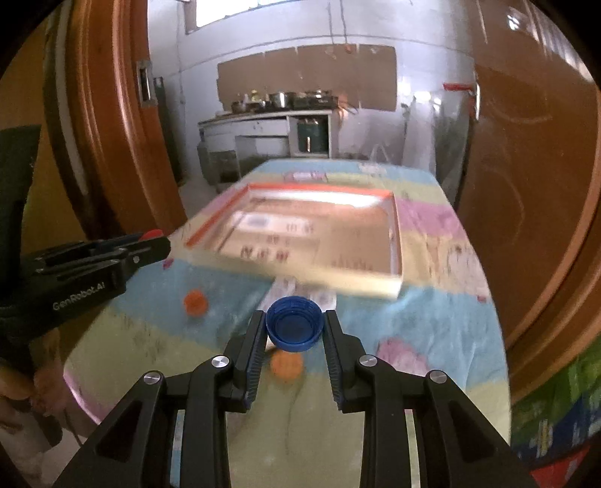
distance camera the spot at (x=442, y=94)
(Unit: m) 1.30
is the camera less than 2.6 meters away from the spot at (x=206, y=149) yes
what is distance of the spot at (x=348, y=214) to the camera
(Unit: m) 0.39
What is the distance between the camera and the spot at (x=178, y=92) in m? 1.99
